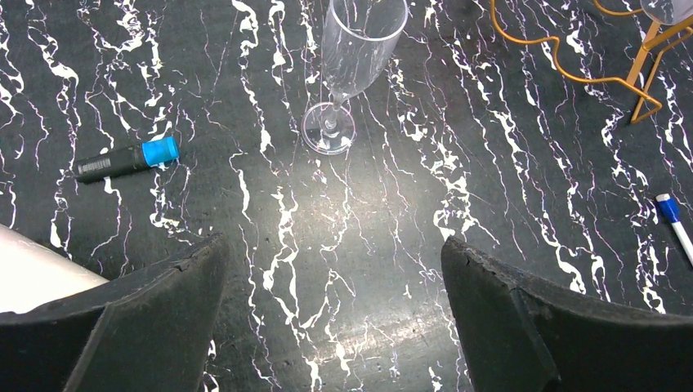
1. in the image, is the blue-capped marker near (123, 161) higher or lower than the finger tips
In the image, the blue-capped marker near (123, 161) appears higher than the finger tips.
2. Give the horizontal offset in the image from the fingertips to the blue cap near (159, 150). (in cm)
19 centimetres left to line up with the blue cap near (159, 150).
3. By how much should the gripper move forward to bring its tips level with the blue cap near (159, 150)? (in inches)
Roughly 8 inches.
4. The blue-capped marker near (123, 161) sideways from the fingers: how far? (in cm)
Looks like 23 centimetres left.
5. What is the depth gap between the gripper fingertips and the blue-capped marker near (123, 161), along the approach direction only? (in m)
Around 0.19 metres to go.
